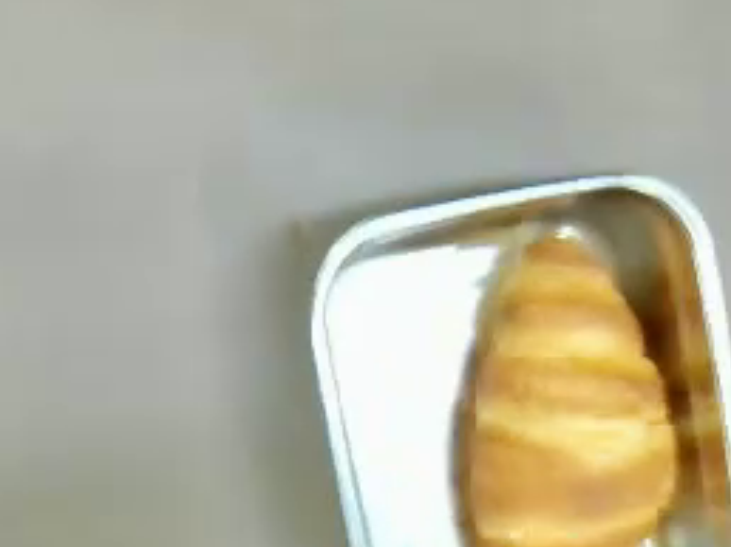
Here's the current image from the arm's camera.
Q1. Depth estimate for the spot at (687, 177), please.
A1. It's 0.371 m away.

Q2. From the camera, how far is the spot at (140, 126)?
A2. Around 0.328 m.

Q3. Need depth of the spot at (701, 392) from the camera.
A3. Depth: 0.319 m.

